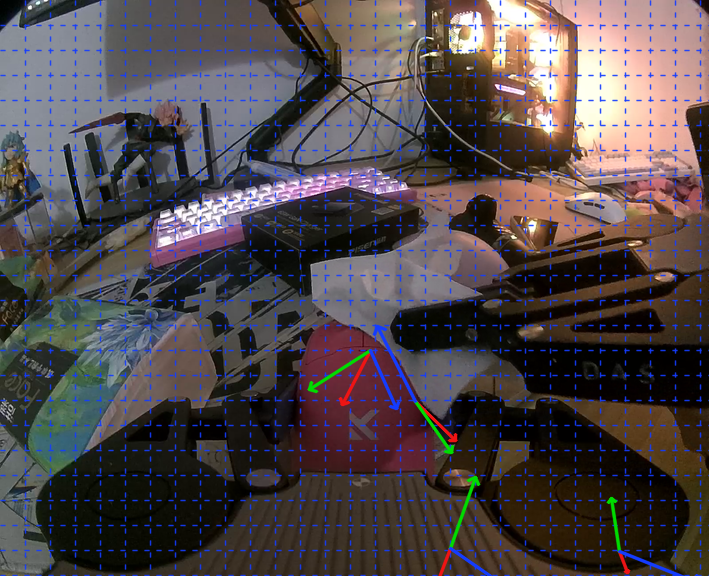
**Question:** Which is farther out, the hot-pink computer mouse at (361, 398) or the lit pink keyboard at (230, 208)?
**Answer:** The lit pink keyboard

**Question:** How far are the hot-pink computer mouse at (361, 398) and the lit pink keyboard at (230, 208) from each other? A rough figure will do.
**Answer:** 31 centimeters

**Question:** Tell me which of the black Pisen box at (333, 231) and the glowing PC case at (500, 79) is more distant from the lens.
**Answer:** The glowing PC case

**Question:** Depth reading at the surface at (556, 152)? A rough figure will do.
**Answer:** 65 centimeters

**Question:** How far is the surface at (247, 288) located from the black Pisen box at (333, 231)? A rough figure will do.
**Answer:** 8 centimeters

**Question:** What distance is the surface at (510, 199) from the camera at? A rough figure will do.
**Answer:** 45 centimeters

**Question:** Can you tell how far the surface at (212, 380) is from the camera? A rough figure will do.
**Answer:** 16 centimeters

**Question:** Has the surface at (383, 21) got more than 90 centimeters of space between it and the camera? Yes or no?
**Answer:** No

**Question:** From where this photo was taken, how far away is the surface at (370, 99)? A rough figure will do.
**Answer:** 60 centimeters

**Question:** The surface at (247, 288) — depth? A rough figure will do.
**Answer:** 25 centimeters

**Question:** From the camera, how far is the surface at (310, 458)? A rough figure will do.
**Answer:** 11 centimeters

